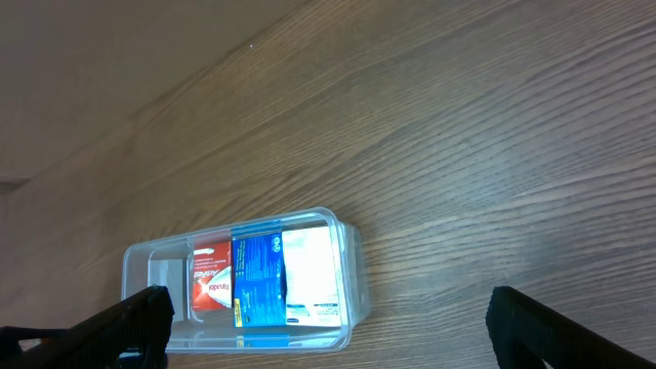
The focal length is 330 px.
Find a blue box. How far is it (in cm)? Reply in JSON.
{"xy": [258, 264], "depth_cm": 42.2}
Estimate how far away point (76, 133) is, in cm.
69.4
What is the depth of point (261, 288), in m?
0.413
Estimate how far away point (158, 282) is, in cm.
46.5
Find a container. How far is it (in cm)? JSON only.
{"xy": [158, 260], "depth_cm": 46.3}
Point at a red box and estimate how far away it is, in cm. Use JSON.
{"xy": [212, 256], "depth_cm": 46.3}
